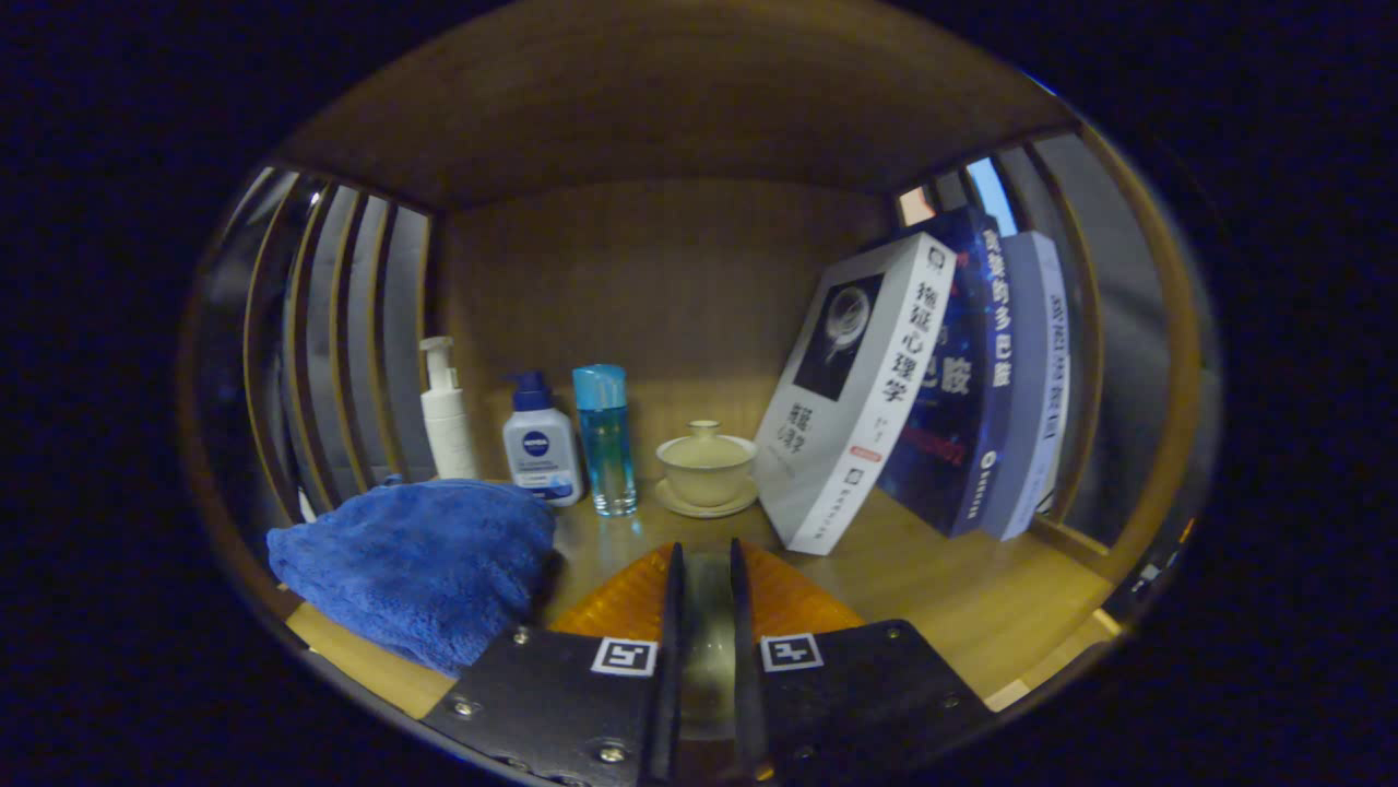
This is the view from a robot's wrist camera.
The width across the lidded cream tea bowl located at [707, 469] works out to 6.7 cm.
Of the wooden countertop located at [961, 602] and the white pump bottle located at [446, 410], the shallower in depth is the wooden countertop.
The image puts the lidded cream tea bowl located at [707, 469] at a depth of 24.6 cm.
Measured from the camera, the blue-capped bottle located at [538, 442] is 27.4 cm away.
